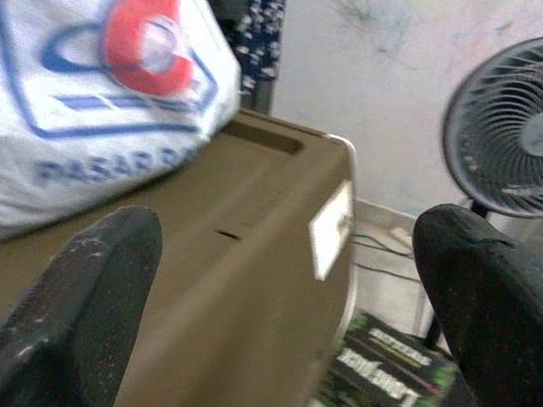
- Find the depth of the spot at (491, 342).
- 7.0 cm
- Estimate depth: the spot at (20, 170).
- 20.3 cm
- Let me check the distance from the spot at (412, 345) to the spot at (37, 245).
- 83.7 cm
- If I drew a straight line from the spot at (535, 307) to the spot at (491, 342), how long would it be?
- 1.2 cm
